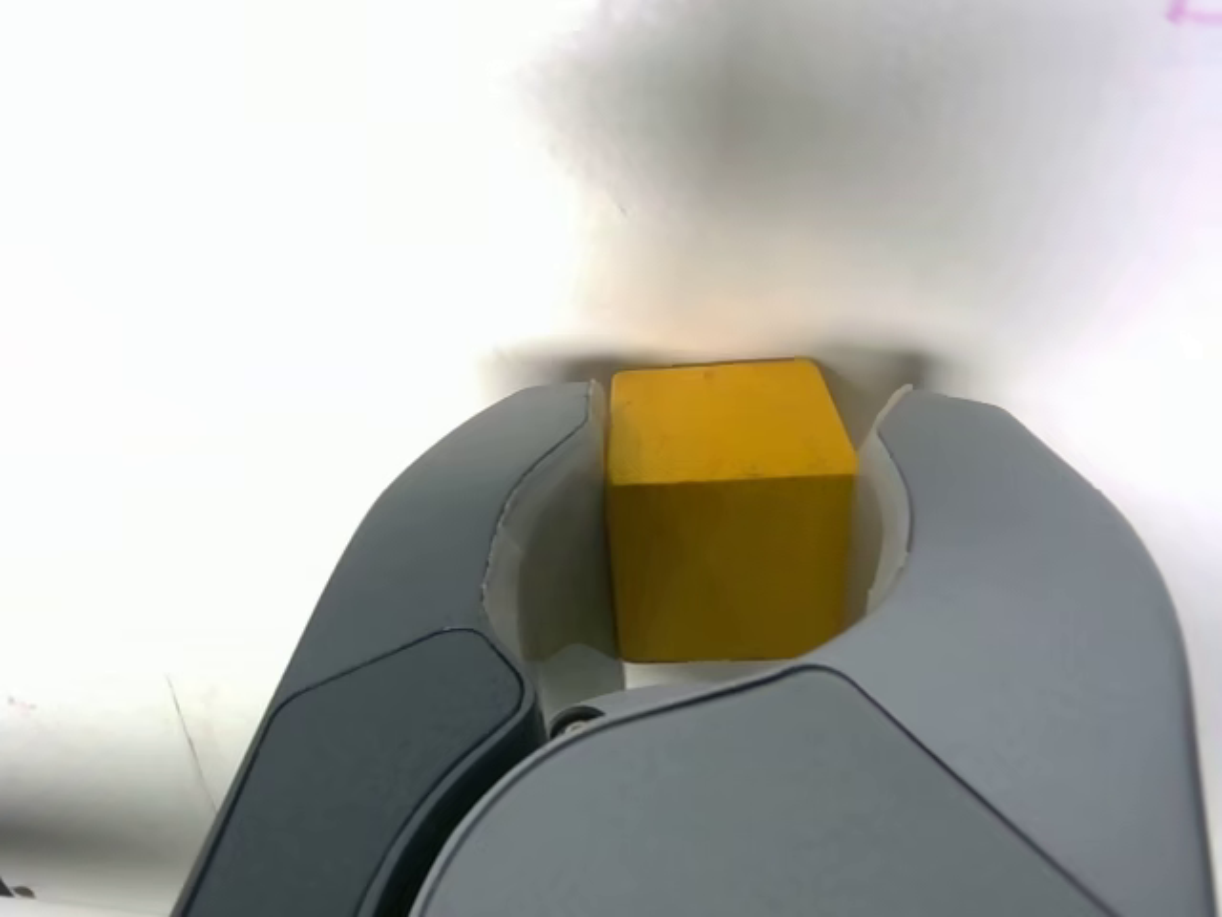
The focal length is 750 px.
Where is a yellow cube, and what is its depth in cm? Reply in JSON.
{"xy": [732, 501], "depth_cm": 11.3}
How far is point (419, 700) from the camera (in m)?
0.070
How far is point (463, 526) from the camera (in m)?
0.091
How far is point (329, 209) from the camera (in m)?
0.138
